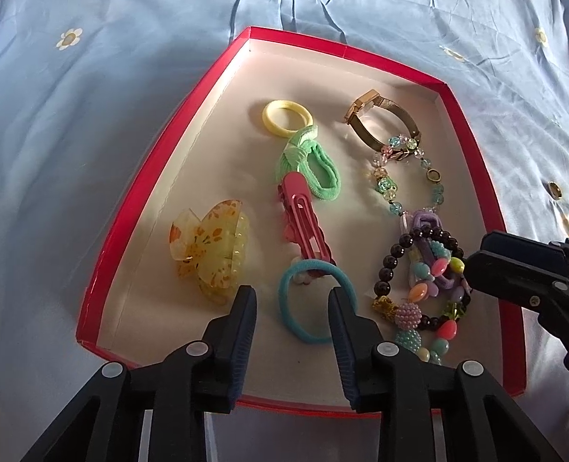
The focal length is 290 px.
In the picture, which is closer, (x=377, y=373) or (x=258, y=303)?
(x=377, y=373)

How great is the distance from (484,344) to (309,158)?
158 millimetres

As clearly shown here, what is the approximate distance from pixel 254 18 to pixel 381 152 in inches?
10.90

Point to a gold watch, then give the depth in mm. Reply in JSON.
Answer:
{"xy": [382, 120], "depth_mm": 219}

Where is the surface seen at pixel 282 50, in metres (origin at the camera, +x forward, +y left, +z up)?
(0.241, 0.003, 0.175)

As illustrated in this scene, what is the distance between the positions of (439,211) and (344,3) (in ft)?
1.182

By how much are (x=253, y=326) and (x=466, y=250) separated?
144 millimetres

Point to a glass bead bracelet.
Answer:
(413, 181)

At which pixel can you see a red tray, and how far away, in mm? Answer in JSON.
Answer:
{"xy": [129, 214], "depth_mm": 120}

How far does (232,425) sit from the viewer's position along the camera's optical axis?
0.350 ft

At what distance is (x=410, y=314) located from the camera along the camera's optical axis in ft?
0.398

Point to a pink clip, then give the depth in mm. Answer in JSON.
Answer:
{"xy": [303, 218], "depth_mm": 147}

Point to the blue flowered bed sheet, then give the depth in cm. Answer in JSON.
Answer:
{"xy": [118, 31], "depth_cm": 27.5}

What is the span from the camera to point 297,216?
145 mm

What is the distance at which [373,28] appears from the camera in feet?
1.040

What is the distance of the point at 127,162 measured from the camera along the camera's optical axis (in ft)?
0.556

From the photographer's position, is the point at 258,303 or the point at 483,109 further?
the point at 483,109

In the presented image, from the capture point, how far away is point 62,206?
0.151 meters

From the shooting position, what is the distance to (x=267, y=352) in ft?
0.397

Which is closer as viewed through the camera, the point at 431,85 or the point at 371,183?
the point at 371,183

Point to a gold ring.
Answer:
[554, 190]

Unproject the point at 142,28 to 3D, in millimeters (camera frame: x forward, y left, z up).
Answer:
(283, 194, 270)

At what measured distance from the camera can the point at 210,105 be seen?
19.0 centimetres
